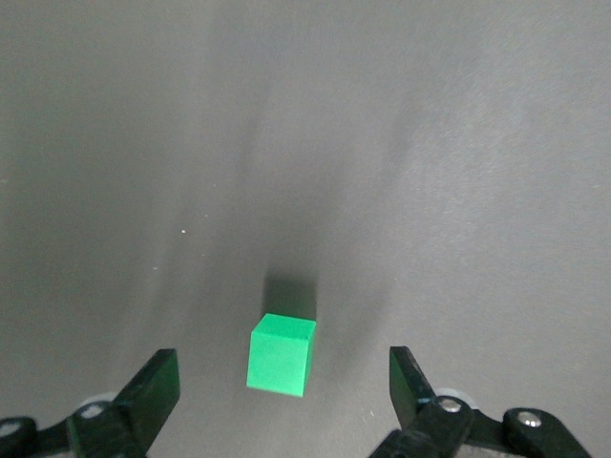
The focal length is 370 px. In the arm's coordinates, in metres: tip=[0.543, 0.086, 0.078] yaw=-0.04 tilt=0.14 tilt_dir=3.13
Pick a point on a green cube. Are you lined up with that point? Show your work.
Green cube: pixel (281, 339)
Spot straight below the gripper: (307, 324)
Error right in the picture ≈ -0.013 m
Error up in the picture ≈ -0.004 m
Picture right, in the arm's axes = (cos(yaw), sin(yaw)) = (cos(-0.04), sin(-0.04)) = (0.999, -0.040)
Picture up, in the arm's axes = (-sin(yaw), cos(yaw)) = (0.040, 0.999)
Move = error right × picture right + error up × picture up = -0.013 × (0.999, -0.040) + (-0.004) × (0.040, 0.999) = (-0.013, -0.003) m
New position = tip + move = (0.543, 0.086) + (-0.013, -0.003) = (0.530, 0.083) m
Distance to move = √((-0.013)² + (-0.003)²) = 0.013 m
Lined up (within 0.02 m)? 0.013 < 0.02, so yes
